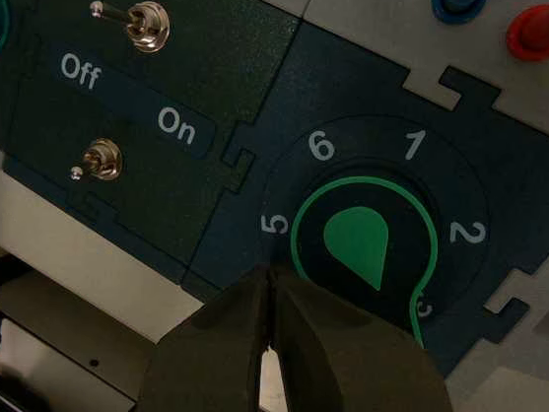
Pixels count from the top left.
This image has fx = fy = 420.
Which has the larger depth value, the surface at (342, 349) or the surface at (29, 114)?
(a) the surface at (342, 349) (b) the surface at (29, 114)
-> (b)
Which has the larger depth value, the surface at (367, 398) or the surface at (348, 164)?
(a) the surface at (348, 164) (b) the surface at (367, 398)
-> (a)
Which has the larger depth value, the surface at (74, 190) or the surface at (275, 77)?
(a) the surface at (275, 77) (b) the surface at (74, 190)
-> (b)
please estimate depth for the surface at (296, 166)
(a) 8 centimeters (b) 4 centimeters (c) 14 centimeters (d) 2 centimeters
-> (c)
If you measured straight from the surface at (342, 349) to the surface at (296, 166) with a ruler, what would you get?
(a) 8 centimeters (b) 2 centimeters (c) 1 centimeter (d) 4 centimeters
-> (a)
